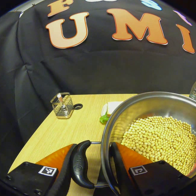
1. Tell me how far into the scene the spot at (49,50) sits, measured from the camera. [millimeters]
500
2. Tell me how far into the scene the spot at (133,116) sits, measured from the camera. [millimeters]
198
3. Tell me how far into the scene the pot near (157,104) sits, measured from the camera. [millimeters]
202
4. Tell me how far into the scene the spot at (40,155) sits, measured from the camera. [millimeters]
256
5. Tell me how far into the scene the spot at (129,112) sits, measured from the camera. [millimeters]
186
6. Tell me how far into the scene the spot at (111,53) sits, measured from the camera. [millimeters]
497
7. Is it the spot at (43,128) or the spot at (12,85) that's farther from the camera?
spot at (12,85)
